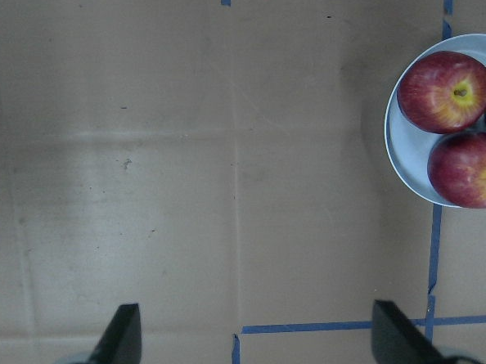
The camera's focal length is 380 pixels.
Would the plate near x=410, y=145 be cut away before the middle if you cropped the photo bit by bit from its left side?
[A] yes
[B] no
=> B
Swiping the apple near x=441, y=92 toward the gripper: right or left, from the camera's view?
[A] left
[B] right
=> A
